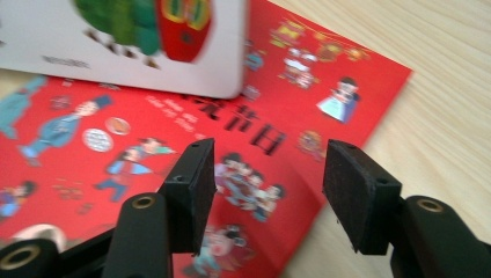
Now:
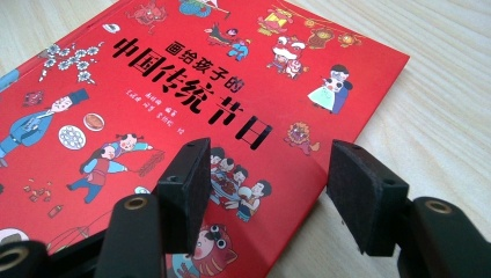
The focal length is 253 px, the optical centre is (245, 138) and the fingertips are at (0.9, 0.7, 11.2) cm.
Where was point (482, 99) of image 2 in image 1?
[480, 112]
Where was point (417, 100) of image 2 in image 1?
[419, 111]
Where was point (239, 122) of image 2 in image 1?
[254, 129]
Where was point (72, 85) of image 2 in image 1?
[96, 90]
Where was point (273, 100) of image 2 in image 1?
[286, 109]
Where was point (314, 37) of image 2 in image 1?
[324, 50]
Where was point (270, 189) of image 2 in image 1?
[284, 192]
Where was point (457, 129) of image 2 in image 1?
[456, 139]
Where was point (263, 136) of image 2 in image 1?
[277, 142]
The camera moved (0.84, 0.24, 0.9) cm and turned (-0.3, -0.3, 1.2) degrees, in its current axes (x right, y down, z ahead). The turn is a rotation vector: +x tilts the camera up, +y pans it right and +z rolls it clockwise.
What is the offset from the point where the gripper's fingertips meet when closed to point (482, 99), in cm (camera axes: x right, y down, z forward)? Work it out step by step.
Same point in image 1: (480, 112)
Lens distortion: small
Without the rotation = (480, 112) rotated by (0.3, 0.3, -1.2) degrees = (482, 106)
Disparity in y = 106 − 99 = 7 px, too small to triangulate
Estimated depth ≈ 13.6 cm
Right of the camera ≈ 12.9 cm
Down from the camera ≈ -2.2 cm
Offset = (right, down, depth) − fingertips = (12.9, -2.2, 13.6) − (0.9, 0.7, 11.2) = (12.0, -2.9, 2.4) cm
Between the fingers? no
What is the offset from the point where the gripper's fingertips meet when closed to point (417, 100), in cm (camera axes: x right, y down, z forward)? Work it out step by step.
Same point in image 1: (419, 111)
Lens distortion: small
Without the rotation = (419, 111) rotated by (0.3, 0.3, -1.2) degrees = (420, 106)
Disparity in y = 106 − 100 = 6 px, too small to triangulate
Estimated depth ≈ 13.8 cm
Right of the camera = (x − centre x) × depth ÷ focal length = (417 − 245) × 13.8 ÷ 253 = 9.4 cm
Down from the camera = (y − centre y) × depth ÷ focal length = (100 − 138) × 13.8 ÷ 253 = -2.1 cm
Offset = (right, down, depth) − fingertips = (9.4, -2.1, 13.8) − (0.9, 0.7, 11.2) = (8.5, -2.8, 2.6) cm
Between the fingers? no
